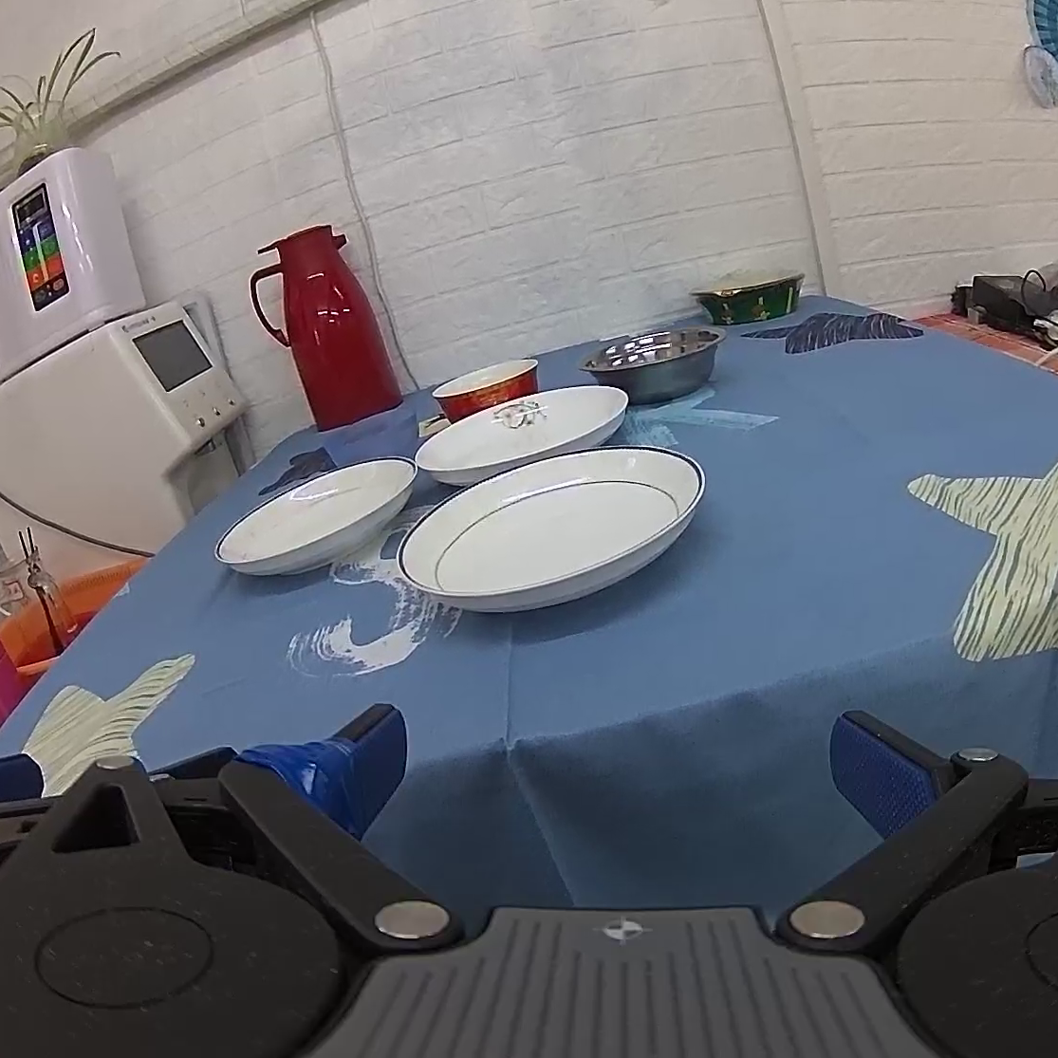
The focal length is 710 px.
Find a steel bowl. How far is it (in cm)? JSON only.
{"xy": [660, 365], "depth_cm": 60.5}
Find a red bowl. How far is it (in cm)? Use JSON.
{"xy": [496, 386], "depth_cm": 63.5}
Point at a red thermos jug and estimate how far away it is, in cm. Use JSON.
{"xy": [349, 382], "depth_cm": 93.6}
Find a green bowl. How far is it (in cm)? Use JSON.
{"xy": [739, 301], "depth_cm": 90.5}
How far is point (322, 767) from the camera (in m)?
0.099
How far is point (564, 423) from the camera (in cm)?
62.3
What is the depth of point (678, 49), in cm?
88.4
